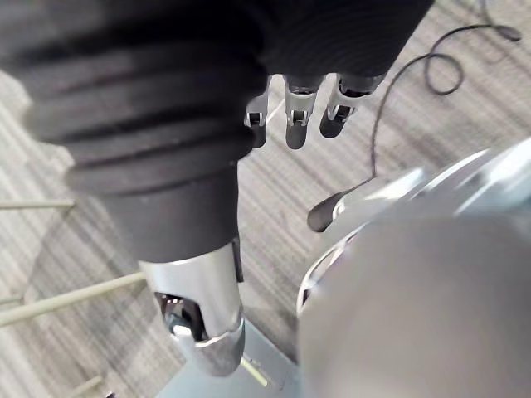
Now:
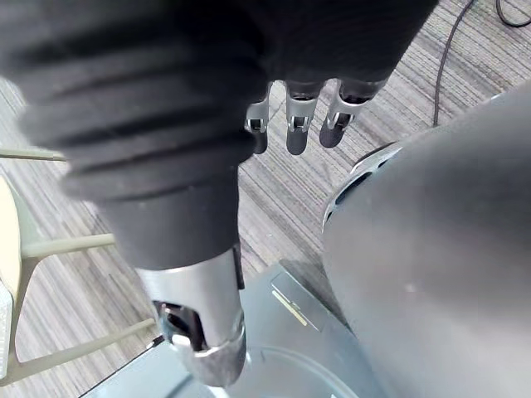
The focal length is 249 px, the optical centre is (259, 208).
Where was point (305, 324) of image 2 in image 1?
[265, 384]
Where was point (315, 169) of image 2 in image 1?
[273, 216]
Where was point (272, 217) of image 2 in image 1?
hidden
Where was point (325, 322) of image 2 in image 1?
[286, 377]
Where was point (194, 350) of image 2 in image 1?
on the gripper
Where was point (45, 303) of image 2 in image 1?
out of view
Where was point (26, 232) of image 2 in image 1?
out of view
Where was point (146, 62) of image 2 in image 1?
on the gripper
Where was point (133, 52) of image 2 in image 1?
on the gripper
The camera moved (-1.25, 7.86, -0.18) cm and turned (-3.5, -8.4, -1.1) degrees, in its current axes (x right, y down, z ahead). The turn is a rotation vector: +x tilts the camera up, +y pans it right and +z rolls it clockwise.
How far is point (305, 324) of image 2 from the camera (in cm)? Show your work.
In image 1: (265, 384)
Lens distortion: small
Corrected for the turn = (265, 384) rotated by (3.5, 8.4, 1.1) degrees = (298, 365)
Shift in y = 365 − 324 = 41 px
Pixels from centre = 365 − 208 = 157 px
Depth = (focal length × move down − pixels from centre × move ahead) ÷ shift = (249 × 7.86 − 157 × (-0.18)) ÷ 41 = (1957.14 − (-28.26)) ÷ 41 = 1985.4 ÷ 41 = 48.4 cm
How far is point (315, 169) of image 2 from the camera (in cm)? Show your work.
In image 1: (273, 216)
Lens distortion: small
Corrected for the turn = (273, 216) rotated by (3.5, 8.4, 1.1) degrees = (310, 201)
Shift in y = 201 − 169 = 32 px
Pixels from centre = 201 − 208 = -7 px
Depth = (focal length × move down − pixels from centre × move ahead) ÷ shift = (249 × 7.86 − (-7) × (-0.18)) ÷ 32 = (1957.14 − 1.26) ÷ 32 = 1955.88 ÷ 32 = 61.1 cm
